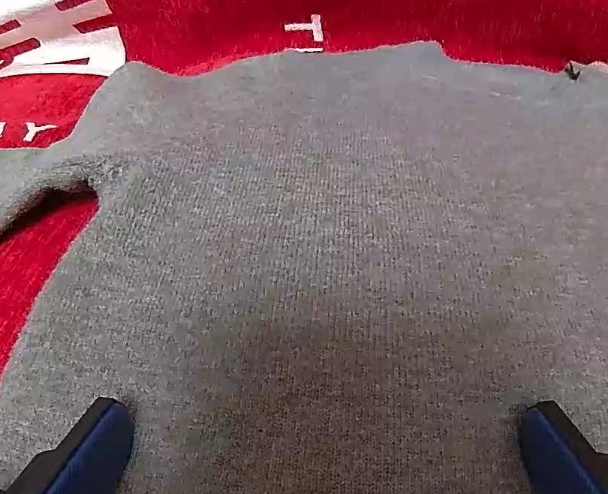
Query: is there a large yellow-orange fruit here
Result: Nope
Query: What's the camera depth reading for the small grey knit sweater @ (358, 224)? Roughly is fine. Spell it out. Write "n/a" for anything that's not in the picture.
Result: Six inches
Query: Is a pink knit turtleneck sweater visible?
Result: Nope
